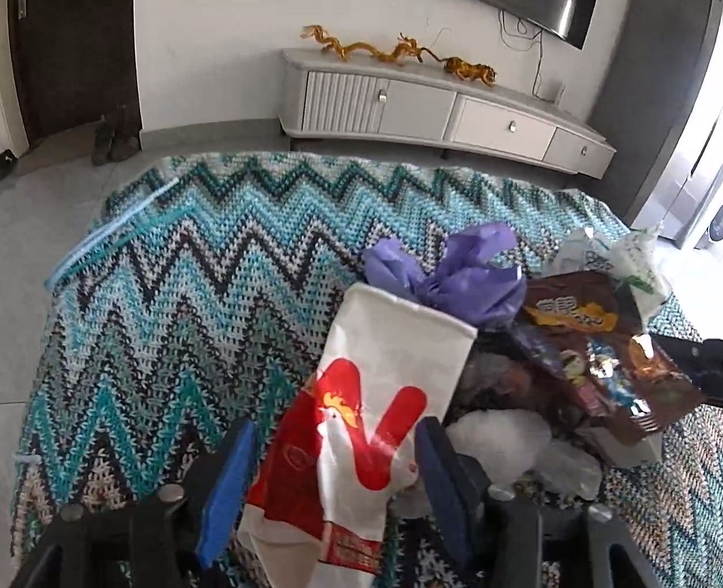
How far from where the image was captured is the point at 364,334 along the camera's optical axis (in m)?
0.146

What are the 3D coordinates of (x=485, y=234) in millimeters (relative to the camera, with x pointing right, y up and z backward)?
(64, 31, -173)

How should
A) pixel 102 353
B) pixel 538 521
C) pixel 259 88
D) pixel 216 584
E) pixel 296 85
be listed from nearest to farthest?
1. pixel 538 521
2. pixel 216 584
3. pixel 102 353
4. pixel 296 85
5. pixel 259 88

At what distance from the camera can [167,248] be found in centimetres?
19.6

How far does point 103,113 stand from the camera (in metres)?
1.186

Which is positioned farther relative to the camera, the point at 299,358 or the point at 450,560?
the point at 299,358

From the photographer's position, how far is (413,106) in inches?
48.26

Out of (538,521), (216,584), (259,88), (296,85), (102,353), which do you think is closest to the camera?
(538,521)

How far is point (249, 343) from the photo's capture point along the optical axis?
6.56 inches

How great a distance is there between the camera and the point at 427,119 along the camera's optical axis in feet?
4.219

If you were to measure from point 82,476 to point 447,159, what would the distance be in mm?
1746

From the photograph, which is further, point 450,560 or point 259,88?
point 259,88

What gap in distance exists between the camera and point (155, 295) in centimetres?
17.2

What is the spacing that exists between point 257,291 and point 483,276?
11.9cm

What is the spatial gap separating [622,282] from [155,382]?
10.71 inches

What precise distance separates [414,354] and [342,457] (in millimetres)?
55

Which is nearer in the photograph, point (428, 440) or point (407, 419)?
point (428, 440)

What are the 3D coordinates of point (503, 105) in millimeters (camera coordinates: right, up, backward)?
(627, 833, -1303)

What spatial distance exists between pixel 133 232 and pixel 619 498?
348mm

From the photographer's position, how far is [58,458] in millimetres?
99

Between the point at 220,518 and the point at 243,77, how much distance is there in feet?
4.991

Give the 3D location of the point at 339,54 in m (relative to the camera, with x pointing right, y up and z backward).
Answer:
(-0.067, 0.932, -1.140)

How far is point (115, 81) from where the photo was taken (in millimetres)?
1081
